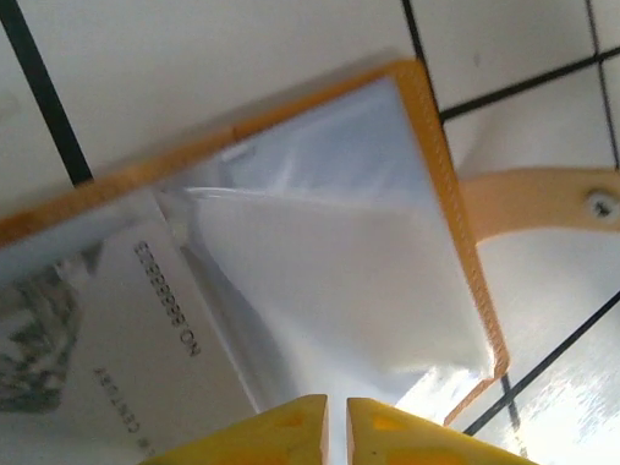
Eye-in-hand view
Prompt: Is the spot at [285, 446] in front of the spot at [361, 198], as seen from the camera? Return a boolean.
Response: True

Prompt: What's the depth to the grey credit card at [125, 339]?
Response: About 9.1 centimetres

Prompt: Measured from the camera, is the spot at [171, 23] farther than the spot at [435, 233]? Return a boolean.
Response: False

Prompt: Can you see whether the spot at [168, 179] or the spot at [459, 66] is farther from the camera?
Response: The spot at [459, 66]

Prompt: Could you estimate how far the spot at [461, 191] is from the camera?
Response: About 14.6 centimetres

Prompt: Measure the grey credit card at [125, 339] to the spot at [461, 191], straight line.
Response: About 10.3 centimetres

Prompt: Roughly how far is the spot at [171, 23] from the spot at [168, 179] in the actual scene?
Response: About 3.4 centimetres

